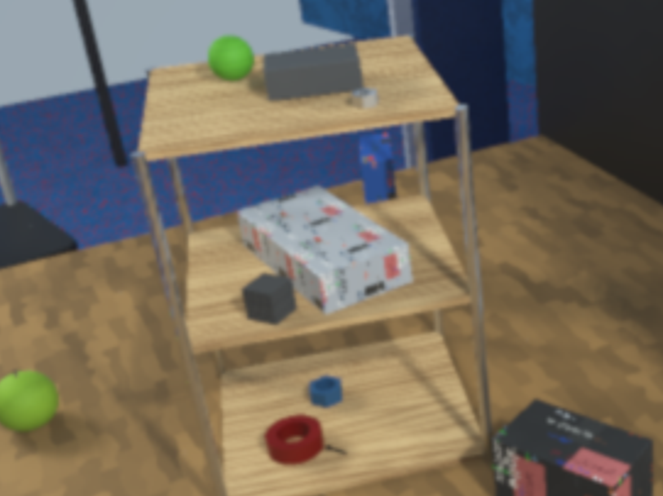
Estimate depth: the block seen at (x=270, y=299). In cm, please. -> 85.9 cm
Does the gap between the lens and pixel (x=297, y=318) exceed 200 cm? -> no
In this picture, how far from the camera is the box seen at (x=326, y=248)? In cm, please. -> 90.1 cm
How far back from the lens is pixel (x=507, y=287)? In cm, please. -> 123.0 cm
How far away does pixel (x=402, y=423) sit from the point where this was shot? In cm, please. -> 100.3 cm
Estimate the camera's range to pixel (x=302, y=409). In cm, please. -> 105.3 cm
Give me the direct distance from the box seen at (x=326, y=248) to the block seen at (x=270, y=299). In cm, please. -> 7.6 cm
